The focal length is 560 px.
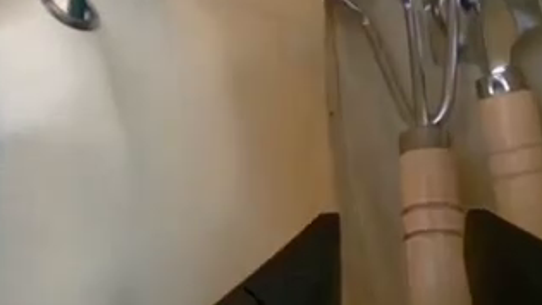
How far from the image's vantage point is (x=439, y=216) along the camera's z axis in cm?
10.0

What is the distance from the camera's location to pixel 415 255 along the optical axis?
101 millimetres

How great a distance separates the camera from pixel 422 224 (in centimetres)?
10.1

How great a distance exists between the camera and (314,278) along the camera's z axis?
77 millimetres

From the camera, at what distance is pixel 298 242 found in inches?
3.58

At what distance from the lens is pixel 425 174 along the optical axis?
0.10m

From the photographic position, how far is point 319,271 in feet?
0.26

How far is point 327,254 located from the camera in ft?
0.28
